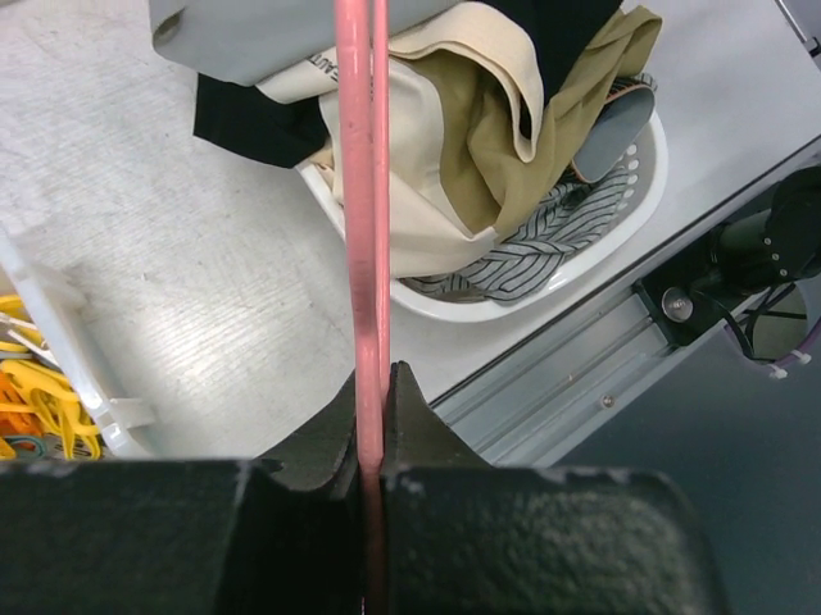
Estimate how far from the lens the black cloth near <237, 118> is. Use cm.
27.5 cm.
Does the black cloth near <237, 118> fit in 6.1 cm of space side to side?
Yes.
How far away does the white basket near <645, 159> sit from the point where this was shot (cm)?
35.2 cm.
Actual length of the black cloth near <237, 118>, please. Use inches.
3.0 in.
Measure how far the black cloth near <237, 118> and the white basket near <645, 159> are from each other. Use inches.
10.7 in.
